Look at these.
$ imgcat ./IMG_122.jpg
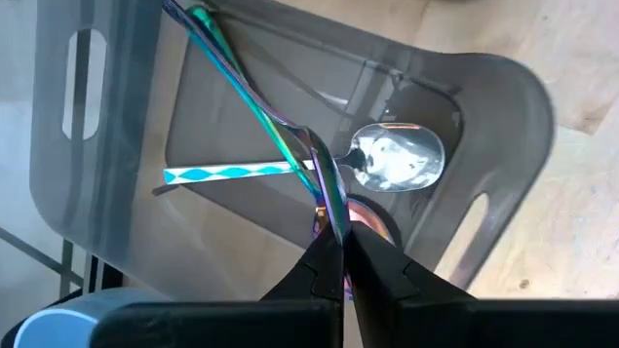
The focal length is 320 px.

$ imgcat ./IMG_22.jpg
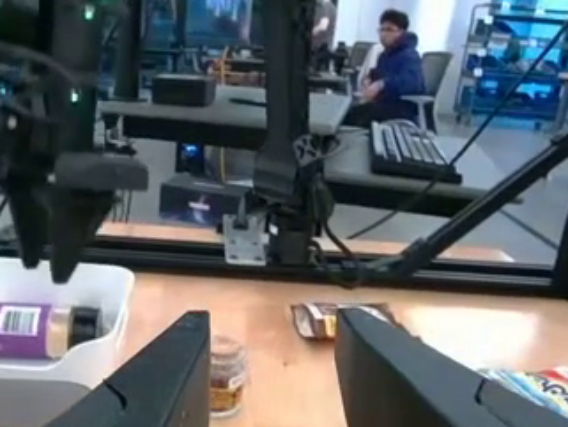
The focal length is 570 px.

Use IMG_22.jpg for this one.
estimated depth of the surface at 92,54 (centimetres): 39.9
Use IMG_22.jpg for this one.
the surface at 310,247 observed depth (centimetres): 74.0
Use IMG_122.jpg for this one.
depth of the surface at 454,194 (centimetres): 15.8
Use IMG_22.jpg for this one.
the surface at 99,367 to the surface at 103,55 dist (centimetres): 22.7
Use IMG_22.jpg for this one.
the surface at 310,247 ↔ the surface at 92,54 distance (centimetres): 41.1
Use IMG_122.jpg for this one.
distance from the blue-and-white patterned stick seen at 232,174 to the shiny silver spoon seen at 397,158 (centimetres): 10.0
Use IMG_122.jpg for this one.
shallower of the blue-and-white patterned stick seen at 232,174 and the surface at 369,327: surface at 369,327
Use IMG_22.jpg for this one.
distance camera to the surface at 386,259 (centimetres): 74.3
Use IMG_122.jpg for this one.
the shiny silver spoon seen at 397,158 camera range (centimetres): 15.0
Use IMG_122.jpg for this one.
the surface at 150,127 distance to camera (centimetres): 21.2
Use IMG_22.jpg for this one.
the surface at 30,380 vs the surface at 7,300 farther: surface at 7,300
